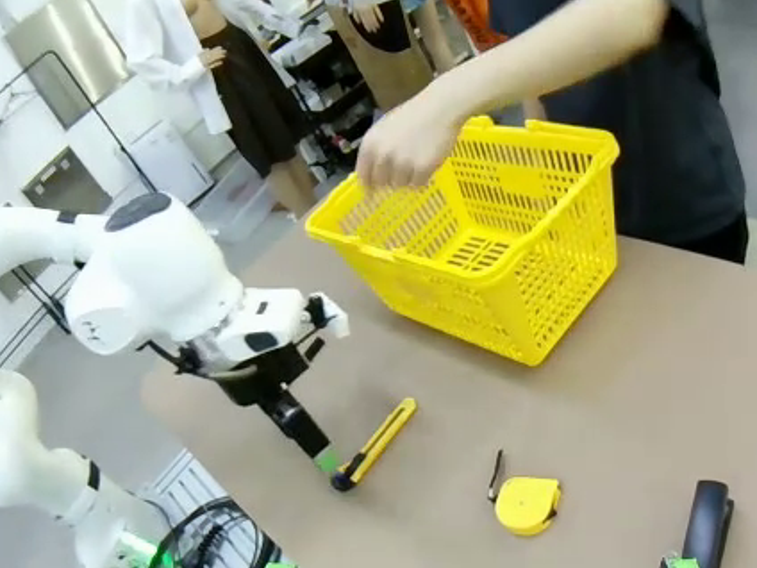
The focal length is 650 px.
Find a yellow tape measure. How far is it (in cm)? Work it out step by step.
Position in the image: (527, 504)
Endpoints: (504, 526), (530, 477)
Apparent span = sqrt((530 - 504)**2 + (526 - 477)**2) = 55 px
Real span ~ 5.7 cm
Depth = focal length * real span / apparent span = 650 * 5.7 / 55 = 67.4 cm
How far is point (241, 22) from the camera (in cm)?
211.2
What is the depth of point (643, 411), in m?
0.67
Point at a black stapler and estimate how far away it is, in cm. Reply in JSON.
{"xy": [709, 531], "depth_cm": 51.2}
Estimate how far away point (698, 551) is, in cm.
51.0
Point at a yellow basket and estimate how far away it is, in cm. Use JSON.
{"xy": [481, 234], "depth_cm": 96.8}
